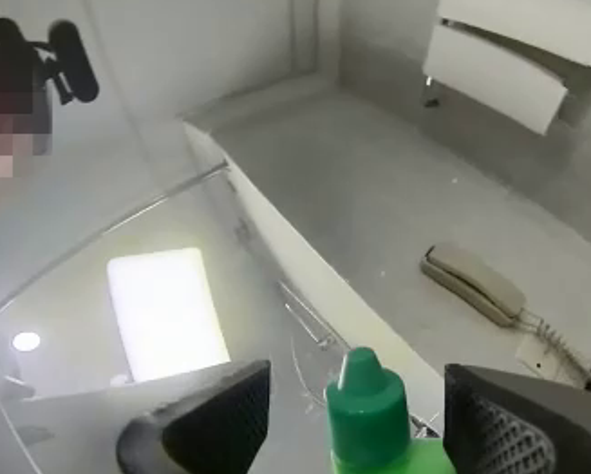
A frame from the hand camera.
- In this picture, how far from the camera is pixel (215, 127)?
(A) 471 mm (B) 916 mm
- (B)
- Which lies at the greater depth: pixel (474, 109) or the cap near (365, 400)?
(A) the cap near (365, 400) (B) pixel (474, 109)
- (B)
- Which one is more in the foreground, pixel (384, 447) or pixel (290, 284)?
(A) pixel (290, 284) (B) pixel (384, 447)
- (B)
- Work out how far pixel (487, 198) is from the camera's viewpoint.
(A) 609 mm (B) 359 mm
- (A)
